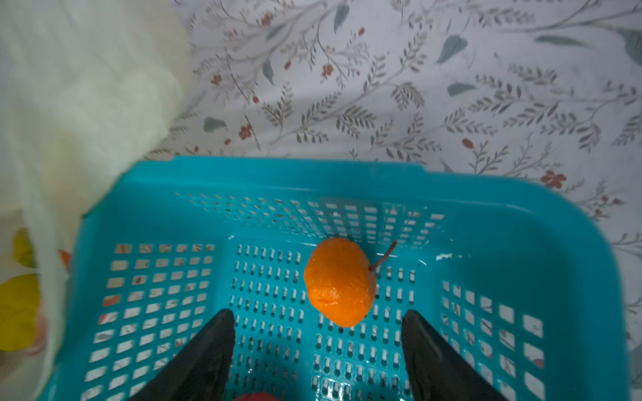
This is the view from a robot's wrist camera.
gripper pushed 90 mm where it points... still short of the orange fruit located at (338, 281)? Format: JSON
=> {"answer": false}
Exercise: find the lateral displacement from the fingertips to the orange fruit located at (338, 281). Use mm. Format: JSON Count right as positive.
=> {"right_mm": 14}
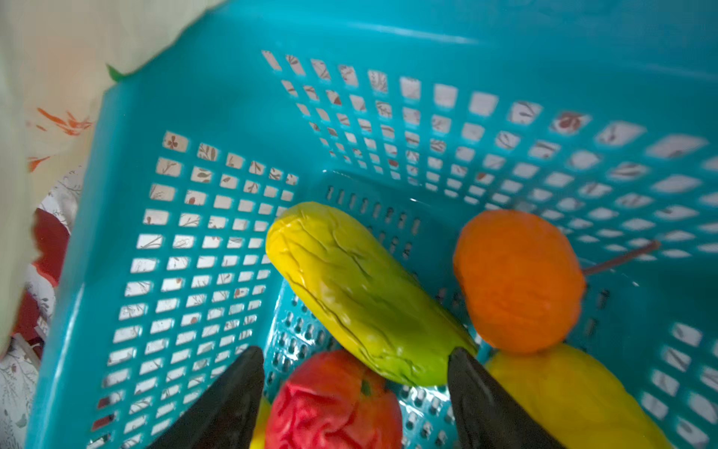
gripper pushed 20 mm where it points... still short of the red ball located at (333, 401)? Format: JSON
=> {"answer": false}
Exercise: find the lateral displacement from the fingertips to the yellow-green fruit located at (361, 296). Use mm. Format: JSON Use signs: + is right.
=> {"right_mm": 4}
